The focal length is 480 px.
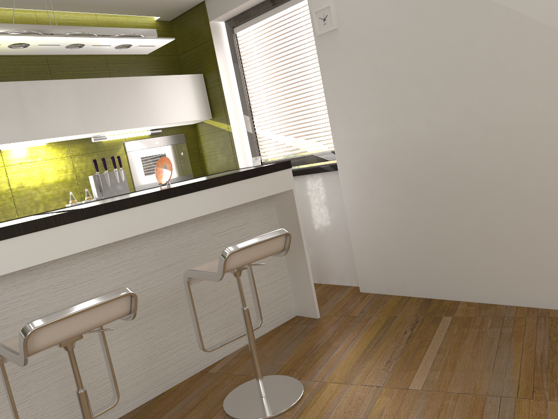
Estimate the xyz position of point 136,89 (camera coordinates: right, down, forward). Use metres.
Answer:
(-1.22, -1.03, 4.15)

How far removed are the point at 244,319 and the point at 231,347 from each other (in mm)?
802

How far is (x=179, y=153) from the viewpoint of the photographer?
4.80 m

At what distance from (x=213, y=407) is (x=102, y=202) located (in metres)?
1.25

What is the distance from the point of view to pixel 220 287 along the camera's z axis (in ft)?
10.1

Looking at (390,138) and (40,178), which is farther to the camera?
(40,178)

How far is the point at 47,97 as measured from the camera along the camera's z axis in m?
3.62

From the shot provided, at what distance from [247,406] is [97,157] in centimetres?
272

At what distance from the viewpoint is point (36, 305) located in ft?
7.59

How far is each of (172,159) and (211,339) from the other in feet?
7.38

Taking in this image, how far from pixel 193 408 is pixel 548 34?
8.84 ft

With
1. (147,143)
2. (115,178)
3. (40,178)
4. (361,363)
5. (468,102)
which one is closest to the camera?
(361,363)

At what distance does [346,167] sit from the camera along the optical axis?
11.9 feet

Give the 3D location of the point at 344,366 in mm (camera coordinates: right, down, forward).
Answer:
(359, 857, 2644)

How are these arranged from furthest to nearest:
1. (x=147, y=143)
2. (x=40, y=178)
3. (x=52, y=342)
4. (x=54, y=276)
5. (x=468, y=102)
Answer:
(x=147, y=143), (x=40, y=178), (x=468, y=102), (x=54, y=276), (x=52, y=342)

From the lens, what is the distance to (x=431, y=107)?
306 cm

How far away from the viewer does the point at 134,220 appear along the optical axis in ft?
8.09

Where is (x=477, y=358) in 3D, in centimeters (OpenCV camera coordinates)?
(100, 75, 245)

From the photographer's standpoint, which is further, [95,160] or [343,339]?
[95,160]

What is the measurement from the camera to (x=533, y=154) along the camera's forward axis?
8.90ft

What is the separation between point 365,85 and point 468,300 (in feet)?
5.25

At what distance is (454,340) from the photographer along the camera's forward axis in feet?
8.82

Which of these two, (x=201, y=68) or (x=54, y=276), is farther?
(x=201, y=68)
